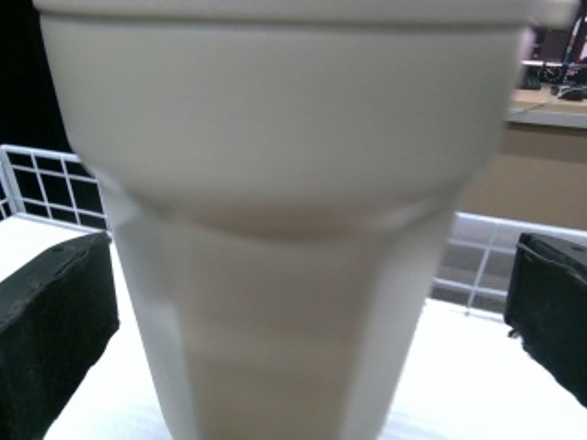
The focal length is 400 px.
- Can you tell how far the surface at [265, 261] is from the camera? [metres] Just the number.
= 0.081
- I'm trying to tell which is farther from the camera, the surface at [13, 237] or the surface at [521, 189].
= surface at [521, 189]
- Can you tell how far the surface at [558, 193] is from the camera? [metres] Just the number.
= 1.303
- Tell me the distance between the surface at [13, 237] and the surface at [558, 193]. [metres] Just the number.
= 1.472
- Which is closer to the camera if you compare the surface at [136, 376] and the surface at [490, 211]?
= surface at [136, 376]
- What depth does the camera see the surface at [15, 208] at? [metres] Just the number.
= 0.282
